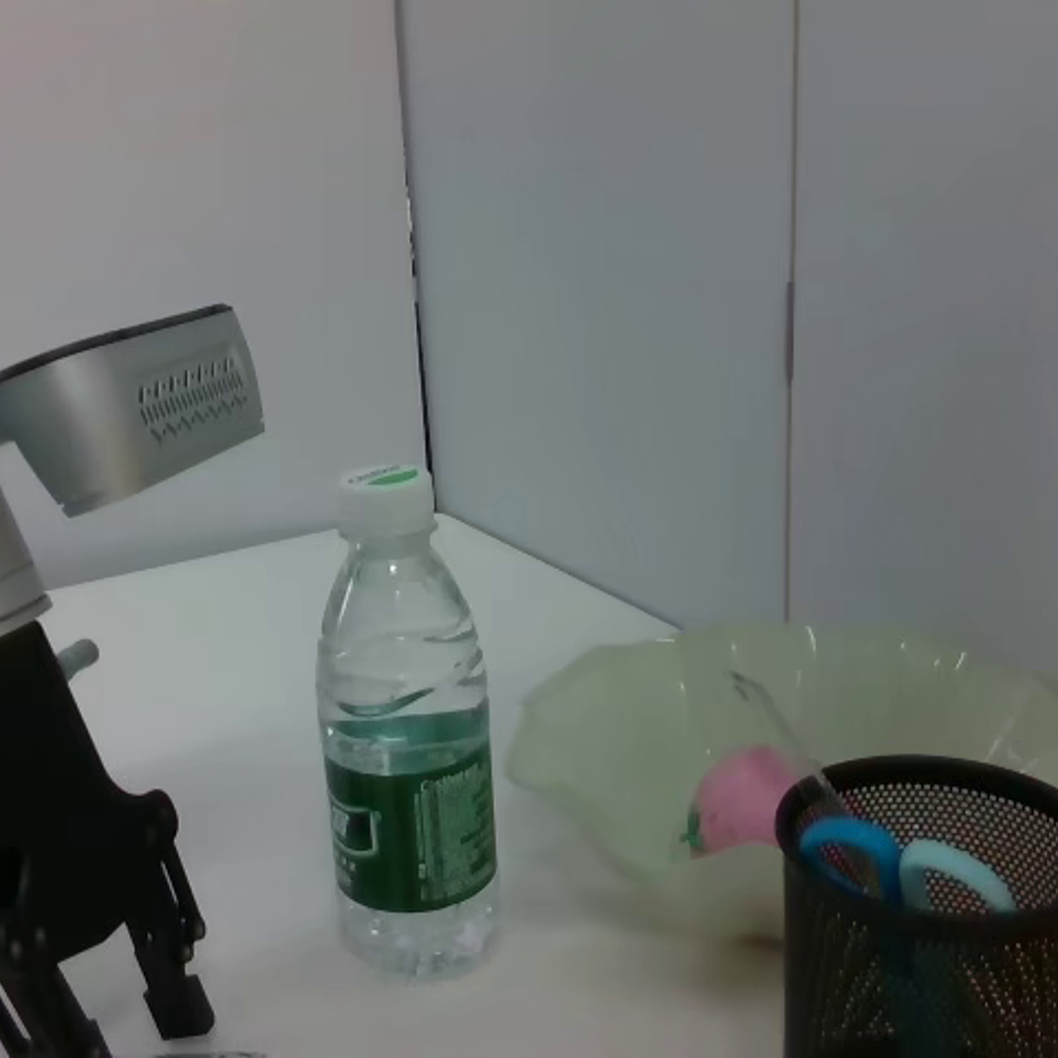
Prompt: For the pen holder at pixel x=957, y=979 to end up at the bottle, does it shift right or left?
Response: left

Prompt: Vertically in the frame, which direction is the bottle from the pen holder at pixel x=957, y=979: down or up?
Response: up

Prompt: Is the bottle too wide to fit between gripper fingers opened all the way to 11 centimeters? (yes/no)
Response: no

